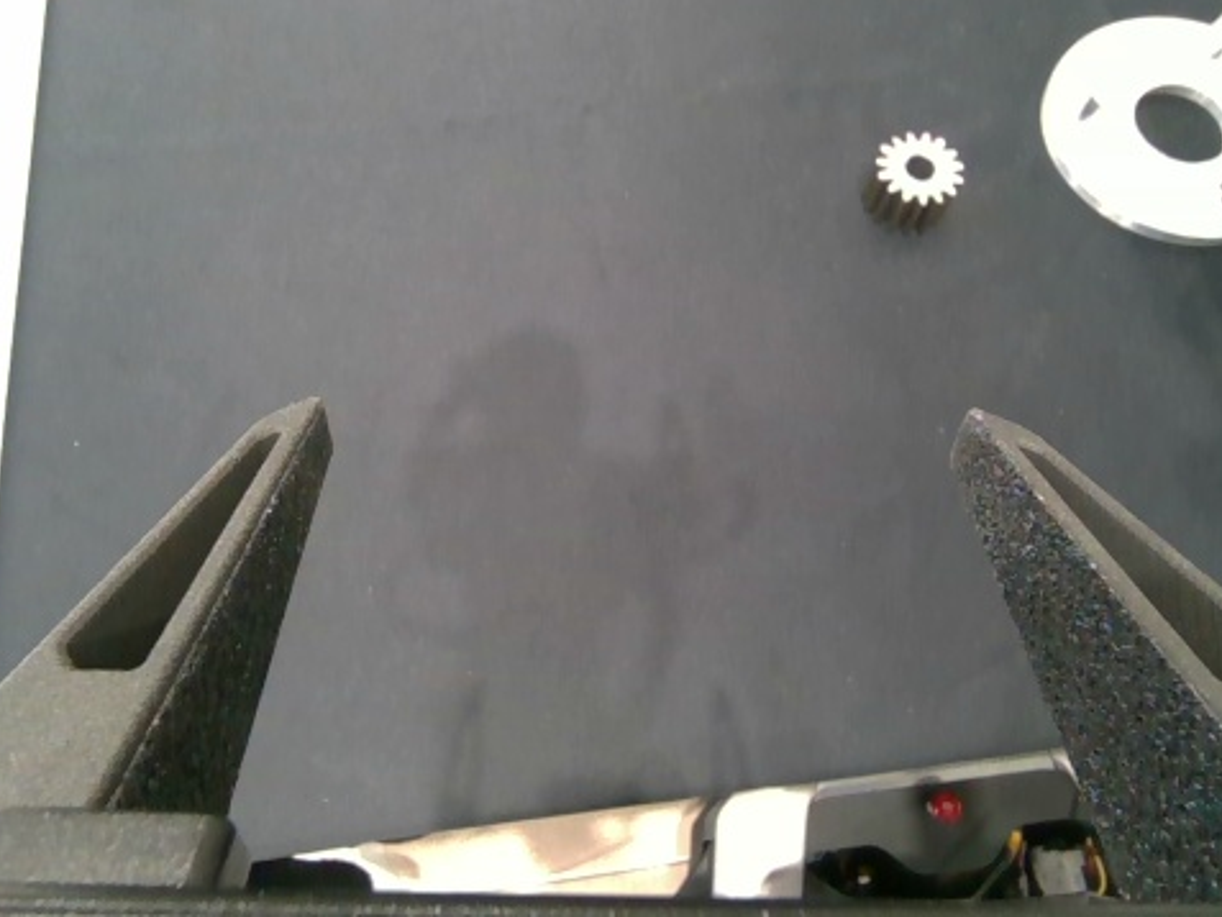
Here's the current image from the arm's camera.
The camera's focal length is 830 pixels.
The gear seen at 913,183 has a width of four centimetres.
